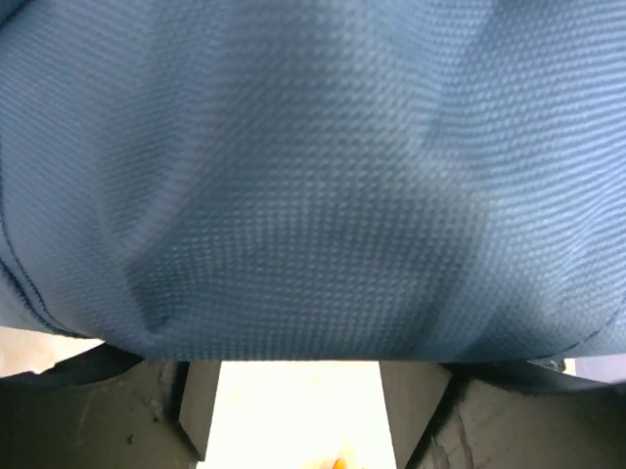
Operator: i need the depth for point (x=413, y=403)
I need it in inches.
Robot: It's about 3.7 in away.
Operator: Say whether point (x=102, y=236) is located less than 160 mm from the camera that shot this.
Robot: yes
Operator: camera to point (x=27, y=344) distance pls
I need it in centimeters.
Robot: Roughly 22.7 cm.
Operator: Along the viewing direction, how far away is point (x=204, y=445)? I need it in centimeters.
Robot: That's 11.0 cm.
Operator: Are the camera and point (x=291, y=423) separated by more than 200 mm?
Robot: yes
